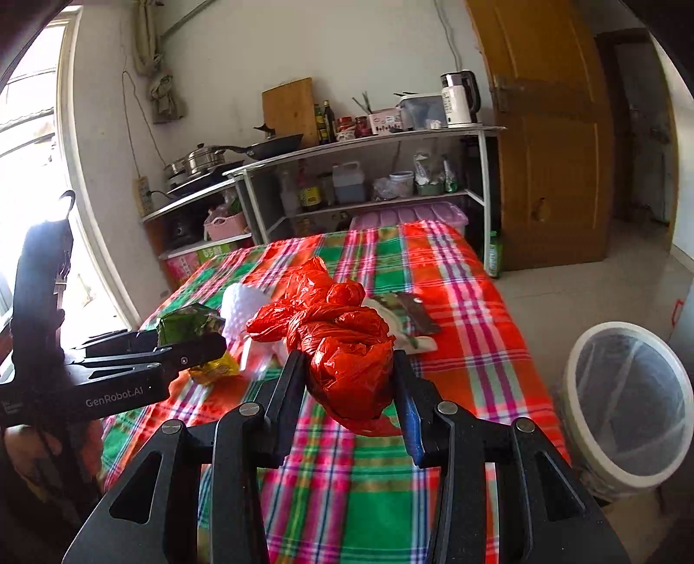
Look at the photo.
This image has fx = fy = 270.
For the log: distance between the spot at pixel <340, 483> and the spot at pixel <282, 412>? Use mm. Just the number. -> 118
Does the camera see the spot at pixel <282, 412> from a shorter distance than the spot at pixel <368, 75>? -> yep
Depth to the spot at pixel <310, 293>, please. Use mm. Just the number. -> 138
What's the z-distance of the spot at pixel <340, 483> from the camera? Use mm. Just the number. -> 148
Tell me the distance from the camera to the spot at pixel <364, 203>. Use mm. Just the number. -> 1279
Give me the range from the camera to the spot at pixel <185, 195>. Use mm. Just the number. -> 1072
